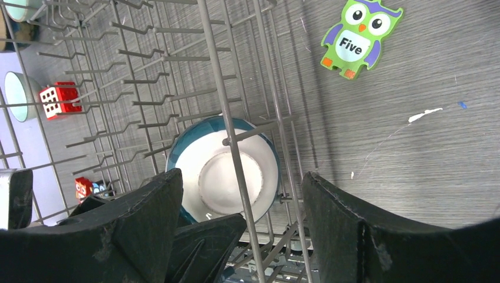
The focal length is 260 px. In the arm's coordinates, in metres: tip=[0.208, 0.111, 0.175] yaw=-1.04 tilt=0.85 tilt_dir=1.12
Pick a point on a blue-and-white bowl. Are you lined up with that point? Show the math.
Blue-and-white bowl: at (198, 154)
Where the gripper would land, going straight down: (322, 136)
Gap right in the image ≈ -0.062 m
Gap up in the image ≈ -0.002 m
Image right, in the arm's axes = (cos(yaw), sin(yaw)) = (cos(-1.04), sin(-1.04)) = (0.506, -0.862)
Image up, in the arm's axes = (-sin(yaw), cos(yaw)) = (0.862, 0.506)
Move = gap right × image right + gap up × image up = -0.062 × (0.506, -0.862) + (-0.002) × (0.862, 0.506) = (-0.033, 0.052) m
New position = tip + move = (0.208, 0.111) + (-0.033, 0.052) = (0.175, 0.163) m
Distance to move = √((-0.033)² + 0.052²) = 0.062 m
Lined up (within 0.02 m)? 0.062 ≥ 0.02, so no
